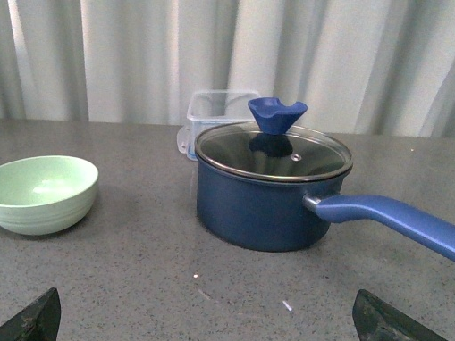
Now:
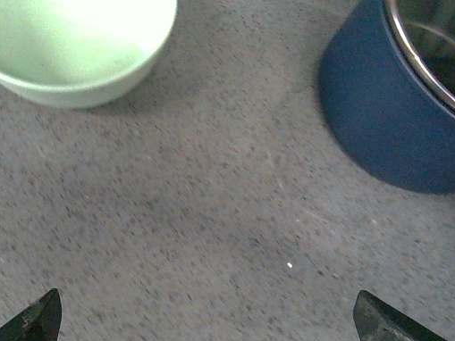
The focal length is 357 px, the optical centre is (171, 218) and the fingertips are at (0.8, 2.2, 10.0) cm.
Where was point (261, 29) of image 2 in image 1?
[161, 199]
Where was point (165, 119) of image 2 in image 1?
[100, 239]
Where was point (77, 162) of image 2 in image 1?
[38, 264]
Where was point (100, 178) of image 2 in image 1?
[53, 270]
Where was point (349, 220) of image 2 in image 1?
[233, 271]
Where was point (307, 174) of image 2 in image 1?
[198, 253]
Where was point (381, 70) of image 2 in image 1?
[218, 183]
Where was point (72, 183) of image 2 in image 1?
[33, 274]
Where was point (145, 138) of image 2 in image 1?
[86, 249]
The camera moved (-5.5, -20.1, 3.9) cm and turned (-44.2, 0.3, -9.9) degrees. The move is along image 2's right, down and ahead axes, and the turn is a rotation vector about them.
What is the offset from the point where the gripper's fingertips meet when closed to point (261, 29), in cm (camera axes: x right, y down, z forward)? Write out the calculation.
In image 1: (161, 199)
Lens distortion: small
Without the rotation = (161, 199) rotated by (44.2, -0.3, 9.9) degrees = (192, -169)
Disparity in y = -169 - 29 = -198 px
Pixels from centre = -169 - 218 = -387 px
Depth = (focal length * move down - pixels from centre * move ahead) / disparity = (357 * (-20.1) - (-387) * 3.9) / (-198) = (-7175.7 - (-1509.3)) / (-198) = -5666.4 / (-198) = 28.6 cm
Right of the camera ≈ 7.3 cm
Down from the camera ≈ -15.4 cm
Offset = (right, down, depth) - fingertips = (7.3, -15.4, 28.6) - (0.8, 2.2, 10.0) = (6.5, -17.6, 18.6) cm
If I closed now, would that point be between the fingertips? no
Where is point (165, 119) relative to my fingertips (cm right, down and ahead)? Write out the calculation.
In image 1: (100, 239)
Lens distortion: small
Without the rotation = (100, 239) rotated by (44.2, -0.3, 9.9) degrees = (101, -109)
Disparity in y = -109 - 119 = -228 px
Pixels from centre = -109 - 218 = -327 px
Depth = (focal length * move down - pixels from centre * move ahead) / disparity = (357 * (-20.1) - (-327) * 3.9) / (-228) = (-7175.7 - (-1275.3)) / (-228) = -5900.4 / (-228) = 25.9 cm
Right of the camera = (x - centre x) * depth / focal length = (165 - 171) * 25.9 / 357 = -0.4 cm
Down from the camera = (y - centre y) * depth / focal length = (119 - 218) * 25.9 / 357 = -7.2 cm
Offset = (right, down, depth) - fingertips = (-0.4, -7.2, 25.9) - (0.8, 2.2, 10.0) = (-1.2, -9.4, 15.9) cm
If I closed now, would that point be between the fingertips? no
